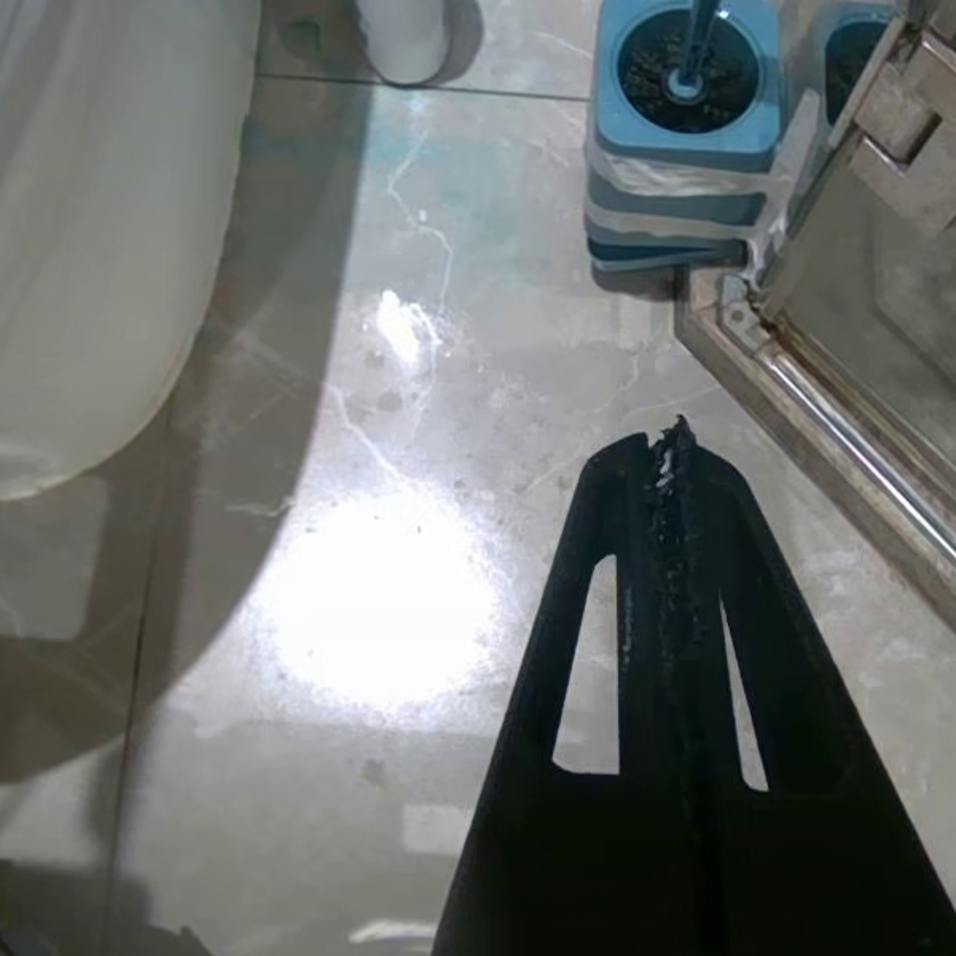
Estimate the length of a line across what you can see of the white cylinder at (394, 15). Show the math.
Real size ≈ 5.6 cm
Opposite edges: (359, 18), (444, 11)
Size in the image = √((444 - 359)² + (18 - 11)²) = 85 px
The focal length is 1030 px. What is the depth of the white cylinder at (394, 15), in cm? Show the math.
Distance = focal length · real size / size in the image = 1030 · 5.6 / 85 = 67.9 cm
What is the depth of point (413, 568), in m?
0.655
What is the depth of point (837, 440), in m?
0.647
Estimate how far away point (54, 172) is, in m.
0.426
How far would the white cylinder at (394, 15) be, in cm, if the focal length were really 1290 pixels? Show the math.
Distance = focal length · real size / size in the image = 1290 · 5.6 / 85 = 85.0 cm
